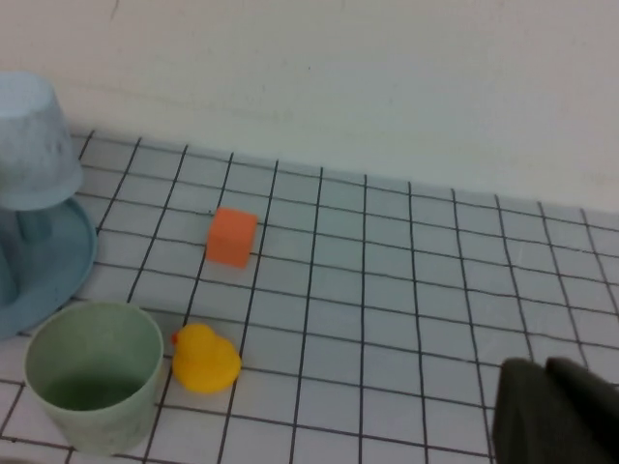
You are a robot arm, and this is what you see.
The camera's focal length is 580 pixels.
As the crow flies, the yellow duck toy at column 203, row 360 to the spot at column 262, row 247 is 14.4 cm.
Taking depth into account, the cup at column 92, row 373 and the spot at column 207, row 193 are 22.0 cm apart.
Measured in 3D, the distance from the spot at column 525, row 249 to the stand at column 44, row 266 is 44.4 cm.
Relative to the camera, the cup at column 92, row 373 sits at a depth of 40.1 cm.
